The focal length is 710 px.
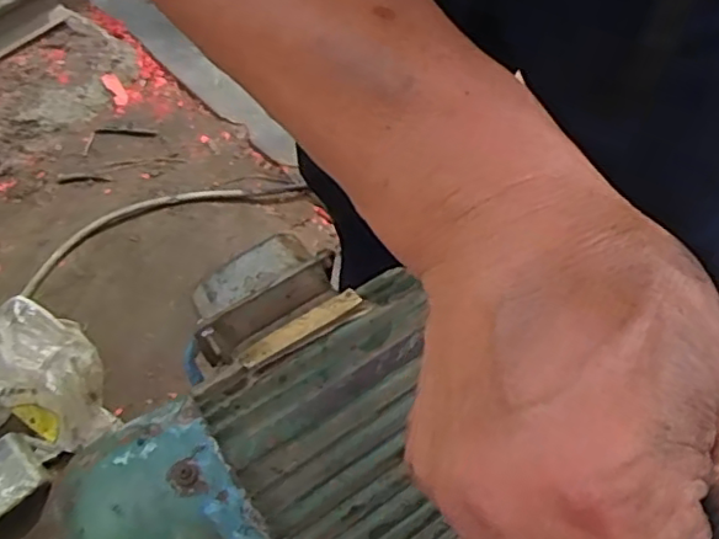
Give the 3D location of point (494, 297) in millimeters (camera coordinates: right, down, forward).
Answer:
(34, 7, 180)

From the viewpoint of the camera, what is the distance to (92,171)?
1518 millimetres

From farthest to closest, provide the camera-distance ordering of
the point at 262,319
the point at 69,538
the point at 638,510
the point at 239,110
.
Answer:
the point at 239,110
the point at 262,319
the point at 69,538
the point at 638,510

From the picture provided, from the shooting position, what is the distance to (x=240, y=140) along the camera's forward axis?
4.704 ft

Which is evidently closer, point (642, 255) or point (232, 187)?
point (642, 255)

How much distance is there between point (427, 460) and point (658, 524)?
6.5cm

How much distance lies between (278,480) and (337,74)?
238 mm

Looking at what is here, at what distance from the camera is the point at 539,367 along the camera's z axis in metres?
0.16

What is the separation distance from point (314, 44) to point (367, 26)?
1.6 cm

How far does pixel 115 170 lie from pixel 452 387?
4.501ft

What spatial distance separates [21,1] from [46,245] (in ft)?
1.97

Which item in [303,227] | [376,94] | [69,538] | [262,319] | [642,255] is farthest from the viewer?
[303,227]

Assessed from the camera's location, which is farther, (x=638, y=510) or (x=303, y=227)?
(x=303, y=227)

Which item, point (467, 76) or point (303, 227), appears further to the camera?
point (303, 227)

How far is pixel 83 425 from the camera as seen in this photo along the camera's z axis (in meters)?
1.09

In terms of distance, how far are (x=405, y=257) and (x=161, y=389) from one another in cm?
100.1

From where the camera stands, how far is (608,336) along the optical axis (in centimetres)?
15.7

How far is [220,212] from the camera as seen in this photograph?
1.35 m

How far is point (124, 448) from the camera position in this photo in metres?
0.38

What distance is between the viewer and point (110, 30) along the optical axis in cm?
167.7

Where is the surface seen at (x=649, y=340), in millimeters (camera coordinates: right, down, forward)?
(63, 15, 153)

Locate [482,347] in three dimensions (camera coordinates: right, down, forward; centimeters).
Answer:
(3.1, 2.0, 17.9)

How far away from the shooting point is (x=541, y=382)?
16.1cm
